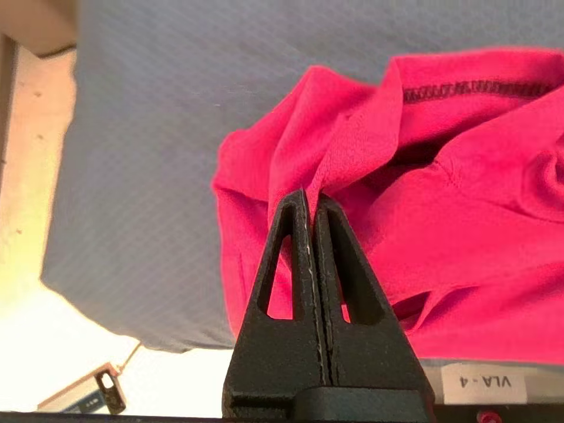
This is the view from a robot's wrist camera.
Compared with the spot at (81, 109), is the spot at (107, 356) closer to the camera?
Answer:
no
Is the spot at (16, 368) further back in the scene than the spot at (230, 120)?
Answer:
yes
How far does the camera sit from the spot at (157, 267)?
Answer:
10.2 inches
Report the depth value at the spot at (191, 219).
Answer:
9.7 inches
